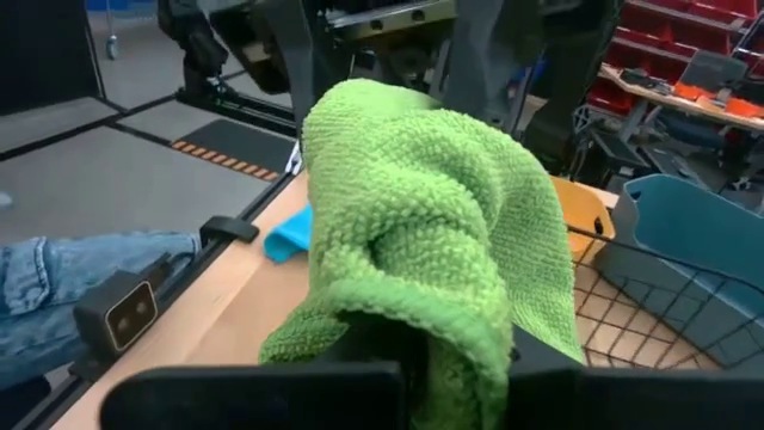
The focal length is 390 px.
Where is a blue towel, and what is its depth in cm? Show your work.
Pixel: (288, 240)
Endpoints: (283, 222), (302, 250)
Size in pixels = √((302 − 283)² + (250 − 222)²) = 34 px
True size ≈ 3.9 cm
Distance = focal length × true size ÷ size in pixels = 390 × 3.9 ÷ 34 = 44.7 cm
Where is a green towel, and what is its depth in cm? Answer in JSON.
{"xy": [438, 255], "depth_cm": 7.0}
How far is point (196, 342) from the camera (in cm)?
32.1
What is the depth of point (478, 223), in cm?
7.7
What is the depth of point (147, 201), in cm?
162.1
